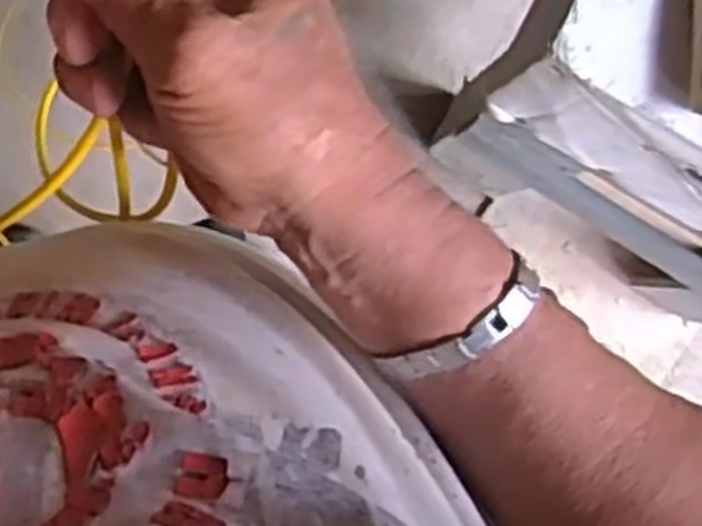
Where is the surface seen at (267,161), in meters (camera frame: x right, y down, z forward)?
(-0.022, -0.028, 0.289)

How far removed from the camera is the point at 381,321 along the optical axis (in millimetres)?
323

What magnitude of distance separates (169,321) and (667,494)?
15.2cm

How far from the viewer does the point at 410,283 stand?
1.001 ft

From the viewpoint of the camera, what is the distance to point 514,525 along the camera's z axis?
1.109 ft

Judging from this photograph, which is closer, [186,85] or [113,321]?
[186,85]

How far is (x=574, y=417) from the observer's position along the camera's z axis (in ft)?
1.031

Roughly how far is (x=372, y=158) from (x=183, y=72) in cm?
5.7

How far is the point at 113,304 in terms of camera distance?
0.322 meters

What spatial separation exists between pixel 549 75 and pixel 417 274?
0.389 meters

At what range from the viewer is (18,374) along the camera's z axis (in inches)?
11.57

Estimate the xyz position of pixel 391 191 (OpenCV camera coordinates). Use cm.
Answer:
(1.2, -2.0, 30.1)

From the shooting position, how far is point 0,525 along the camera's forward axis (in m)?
0.262

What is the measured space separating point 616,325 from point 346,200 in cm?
112.5

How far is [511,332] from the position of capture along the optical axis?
0.310 meters

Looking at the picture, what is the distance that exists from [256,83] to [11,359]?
100 mm

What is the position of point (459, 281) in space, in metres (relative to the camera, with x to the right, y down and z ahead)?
(0.031, 0.005, 0.304)

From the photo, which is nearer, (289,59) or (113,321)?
(289,59)

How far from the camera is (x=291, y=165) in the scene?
290mm

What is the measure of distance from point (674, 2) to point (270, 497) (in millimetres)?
472
